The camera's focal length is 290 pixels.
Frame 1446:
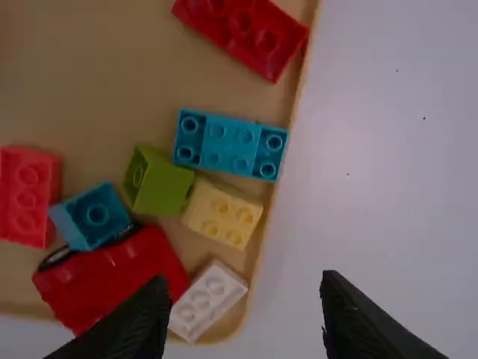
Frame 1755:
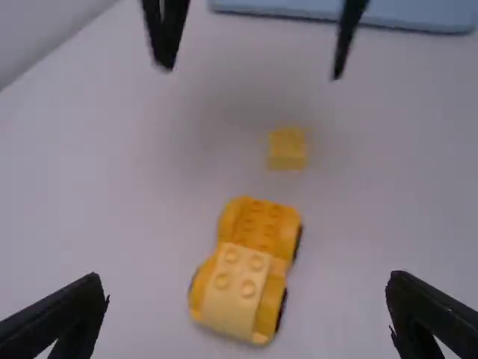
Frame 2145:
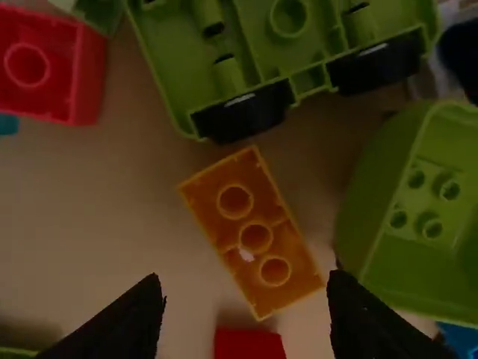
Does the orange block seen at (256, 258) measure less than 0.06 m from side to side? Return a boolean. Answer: true
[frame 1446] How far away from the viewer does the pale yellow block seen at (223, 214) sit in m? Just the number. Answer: 0.182
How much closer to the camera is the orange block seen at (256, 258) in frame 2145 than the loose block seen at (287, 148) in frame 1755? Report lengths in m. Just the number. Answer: 0.143
